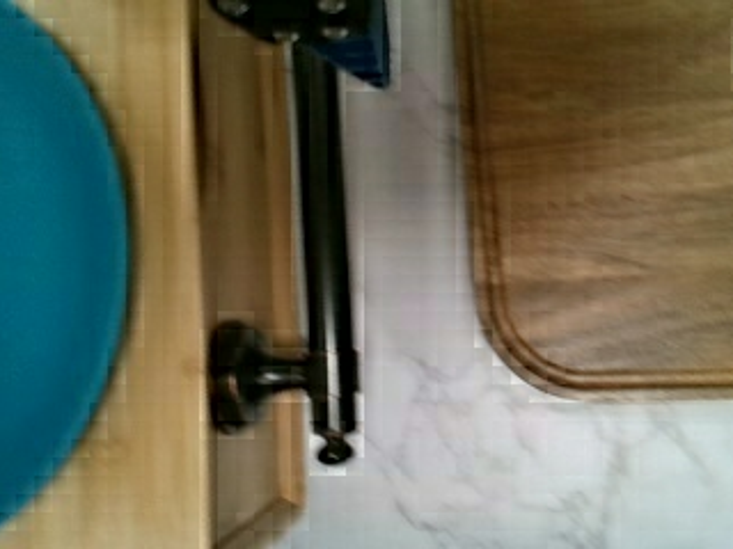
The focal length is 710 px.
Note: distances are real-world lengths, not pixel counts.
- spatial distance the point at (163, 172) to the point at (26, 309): 7.7 centimetres.
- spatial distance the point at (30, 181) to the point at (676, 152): 30.2 centimetres.
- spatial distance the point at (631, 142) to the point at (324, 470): 24.6 centimetres.
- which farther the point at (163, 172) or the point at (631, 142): The point at (631, 142).
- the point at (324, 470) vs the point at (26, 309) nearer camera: The point at (26, 309).
